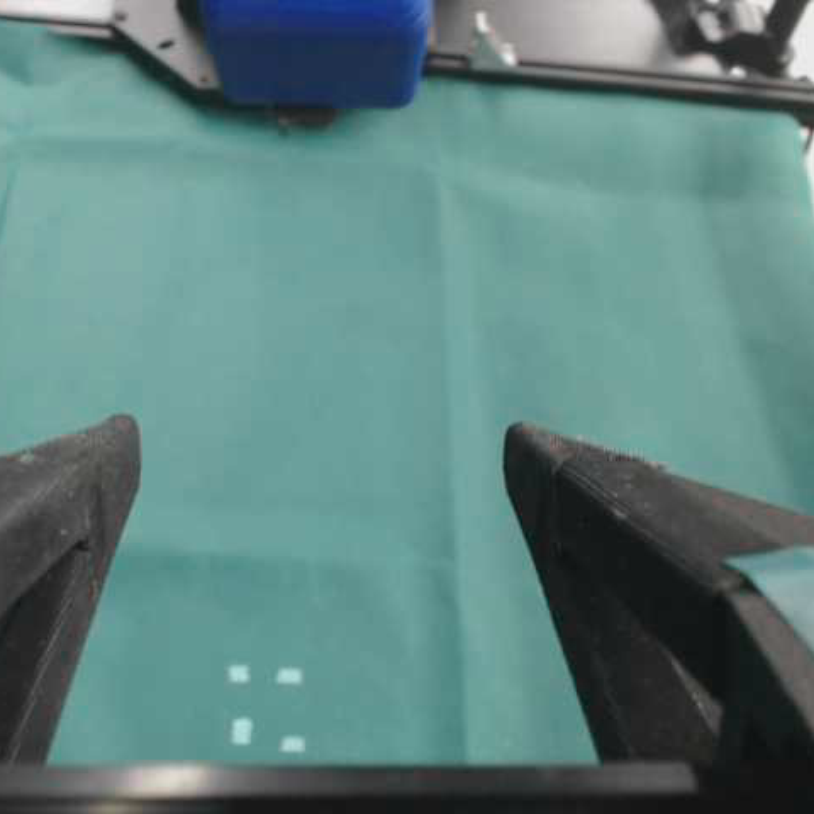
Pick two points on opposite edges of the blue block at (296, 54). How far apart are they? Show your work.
True size ≈ 11.4 cm
Endpoints: (212, 54), (424, 54)
Size in the image = 424 − 212 = 212 px
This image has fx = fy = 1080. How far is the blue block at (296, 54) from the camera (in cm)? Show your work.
Distance from the camera = focal length × true size / size in the image = 1080 × 11.4 / 212 = 58.1 cm
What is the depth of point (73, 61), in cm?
64.8
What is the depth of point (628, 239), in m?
0.60
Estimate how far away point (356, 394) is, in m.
0.52
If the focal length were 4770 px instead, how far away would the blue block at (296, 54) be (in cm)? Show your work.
Distance from the camera = focal length × true size / size in the image = 4770 × 11.4 / 212 = 256.5 cm
